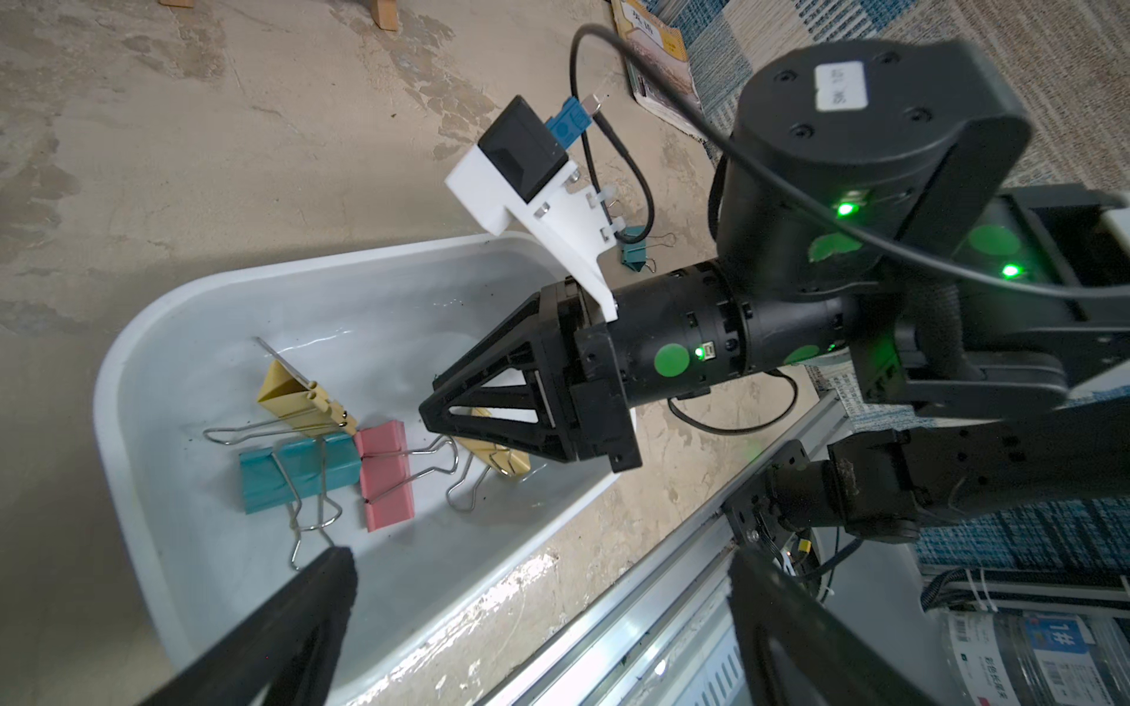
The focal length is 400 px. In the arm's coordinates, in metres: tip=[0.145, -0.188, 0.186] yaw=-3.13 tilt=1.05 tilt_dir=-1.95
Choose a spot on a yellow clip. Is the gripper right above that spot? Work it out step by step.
Yellow clip: pixel (301, 397)
Going straight down, the gripper lands at: (382, 559)
Error right in the picture ≈ -0.057 m
Error up in the picture ≈ 0.060 m
Picture right, in the arm's axes = (cos(yaw), sin(yaw)) = (cos(-3.13), sin(-3.13)) = (-1.000, -0.012)
Picture up, in the arm's axes = (-sin(yaw), cos(yaw)) = (0.012, -1.000)
Move = error right × picture right + error up × picture up = -0.057 × (-1.000, -0.012) + 0.060 × (0.012, -1.000) = (0.058, -0.059) m
Target = tip + move = (0.145, -0.188) + (0.058, -0.059) = (0.203, -0.247) m
Distance to move = √(0.058² + (-0.059)²) = 0.083 m
Lined up (within 0.02 m)? 0.083 ≥ 0.02, so no
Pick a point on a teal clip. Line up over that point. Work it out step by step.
Teal clip: pixel (293, 472)
Going straight down, the gripper lands at: (382, 559)
Error right in the picture ≈ -0.052 m
Error up in the picture ≈ 0.036 m
Picture right, in the arm's axes = (cos(yaw), sin(yaw)) = (cos(-3.13), sin(-3.13)) = (-1.000, -0.012)
Picture up, in the arm's axes = (-sin(yaw), cos(yaw)) = (0.012, -1.000)
Move = error right × picture right + error up × picture up = -0.052 × (-1.000, -0.012) + 0.036 × (0.012, -1.000) = (0.052, -0.035) m
Target = tip + move = (0.145, -0.188) + (0.052, -0.035) = (0.197, -0.223) m
Distance to move = √(0.052² + (-0.035)²) = 0.063 m
Lined up to begin with (within 0.02 m)? 0.063 ≥ 0.02, so no
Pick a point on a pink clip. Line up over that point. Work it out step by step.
Pink clip: pixel (385, 476)
Going straight down, the gripper lands at: (382, 559)
Error right in the picture ≈ -0.009 m
Error up in the picture ≈ 0.038 m
Picture right, in the arm's axes = (cos(yaw), sin(yaw)) = (cos(-3.13), sin(-3.13)) = (-1.000, -0.012)
Picture up, in the arm's axes = (-sin(yaw), cos(yaw)) = (0.012, -1.000)
Move = error right × picture right + error up × picture up = -0.009 × (-1.000, -0.012) + 0.038 × (0.012, -1.000) = (0.009, -0.038) m
Target = tip + move = (0.145, -0.188) + (0.009, -0.038) = (0.154, -0.226) m
Distance to move = √(0.009² + (-0.038)²) = 0.039 m
Lined up to begin with (within 0.02 m)? 0.039 ≥ 0.02, so no
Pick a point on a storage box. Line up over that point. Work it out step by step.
Storage box: pixel (122, 380)
Going straight down, the gripper lands at: (382, 559)
Error right in the picture ≈ -0.110 m
Error up in the picture ≈ 0.052 m
Picture right, in the arm's axes = (cos(yaw), sin(yaw)) = (cos(-3.13), sin(-3.13)) = (-1.000, -0.012)
Picture up, in the arm's axes = (-sin(yaw), cos(yaw)) = (0.012, -1.000)
Move = error right × picture right + error up × picture up = -0.110 × (-1.000, -0.012) + 0.052 × (0.012, -1.000) = (0.111, -0.051) m
Target = tip + move = (0.145, -0.188) + (0.111, -0.051) = (0.256, -0.239) m
Distance to move = √(0.111² + (-0.051)²) = 0.122 m
Lined up to begin with (within 0.02 m)? 0.122 ≥ 0.02, so no
